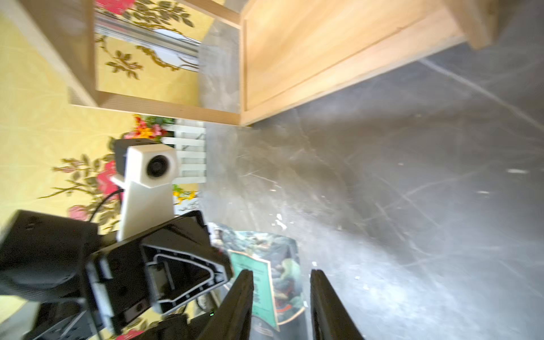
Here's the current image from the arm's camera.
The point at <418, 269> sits 14 centimetres from the camera.
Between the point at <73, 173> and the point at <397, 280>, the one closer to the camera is the point at <397, 280>.
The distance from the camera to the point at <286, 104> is 23 centimetres.
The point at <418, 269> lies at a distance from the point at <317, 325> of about 10 centimetres.
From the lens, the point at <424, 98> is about 14 centimetres away.
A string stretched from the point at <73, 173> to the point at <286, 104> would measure 69 centimetres.
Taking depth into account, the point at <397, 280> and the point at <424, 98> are 13 centimetres apart.
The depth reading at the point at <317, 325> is 9 centimetres.
